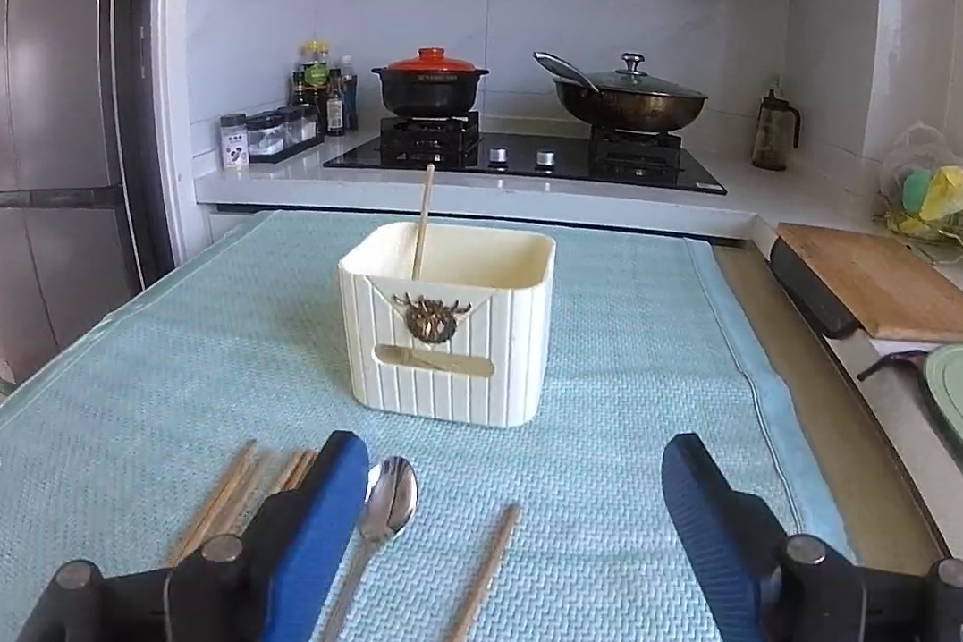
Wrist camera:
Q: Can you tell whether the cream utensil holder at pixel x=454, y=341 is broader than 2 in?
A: Yes.
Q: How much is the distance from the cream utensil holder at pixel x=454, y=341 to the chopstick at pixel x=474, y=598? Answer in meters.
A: Roughly 0.184 m.
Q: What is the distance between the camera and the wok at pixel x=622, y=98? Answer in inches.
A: It's roughly 37.0 in from the lens.
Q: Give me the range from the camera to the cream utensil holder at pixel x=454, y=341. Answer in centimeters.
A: About 40.0 cm from the camera.
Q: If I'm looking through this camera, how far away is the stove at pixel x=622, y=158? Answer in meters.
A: About 1.028 m from the camera.
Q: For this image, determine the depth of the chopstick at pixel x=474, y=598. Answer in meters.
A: Somewhere near 0.283 m.
